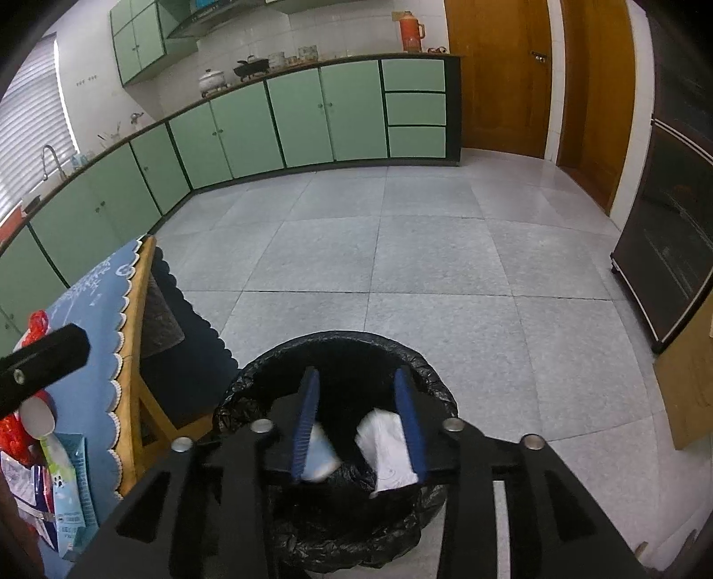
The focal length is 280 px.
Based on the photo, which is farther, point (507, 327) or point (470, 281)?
point (470, 281)

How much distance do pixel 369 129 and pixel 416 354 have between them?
161.7 centimetres

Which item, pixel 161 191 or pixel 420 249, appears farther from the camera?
pixel 161 191

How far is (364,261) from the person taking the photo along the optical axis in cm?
103.2

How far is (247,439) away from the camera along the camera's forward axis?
0.228 ft

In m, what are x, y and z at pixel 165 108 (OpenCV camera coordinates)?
(-1.980, -2.022, 1.734)

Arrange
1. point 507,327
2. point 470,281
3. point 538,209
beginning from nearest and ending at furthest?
point 507,327 < point 470,281 < point 538,209

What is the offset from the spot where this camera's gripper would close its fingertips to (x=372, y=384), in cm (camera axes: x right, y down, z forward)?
(2.5, 9.9, 31.7)

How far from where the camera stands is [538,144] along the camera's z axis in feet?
5.638

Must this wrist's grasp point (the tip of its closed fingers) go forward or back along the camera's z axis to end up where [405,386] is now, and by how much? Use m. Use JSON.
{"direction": "back", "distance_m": 0.024}

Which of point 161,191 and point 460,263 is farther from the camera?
point 161,191

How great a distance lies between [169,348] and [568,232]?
1646 mm

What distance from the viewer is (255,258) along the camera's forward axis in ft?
3.771

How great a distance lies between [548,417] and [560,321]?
13.89 inches

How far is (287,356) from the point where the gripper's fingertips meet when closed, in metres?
0.325

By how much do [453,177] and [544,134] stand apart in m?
1.259

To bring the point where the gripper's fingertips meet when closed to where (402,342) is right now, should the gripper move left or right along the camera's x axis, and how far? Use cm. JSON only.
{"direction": "right", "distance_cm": 12.8}

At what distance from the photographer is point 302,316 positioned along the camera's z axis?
34.90 inches

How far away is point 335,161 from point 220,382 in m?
1.608

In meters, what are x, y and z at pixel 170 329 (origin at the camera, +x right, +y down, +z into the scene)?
(-0.411, 0.056, 0.499)

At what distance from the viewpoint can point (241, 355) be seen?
80.7 centimetres

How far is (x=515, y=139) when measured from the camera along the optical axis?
5.754 ft

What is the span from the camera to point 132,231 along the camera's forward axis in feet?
4.496

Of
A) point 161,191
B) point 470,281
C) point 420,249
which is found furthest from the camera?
point 161,191

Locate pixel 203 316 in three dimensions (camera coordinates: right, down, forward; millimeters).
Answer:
(-596, 47, 949)

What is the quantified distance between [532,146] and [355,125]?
160.0 centimetres

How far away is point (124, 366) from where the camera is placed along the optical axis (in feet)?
0.633
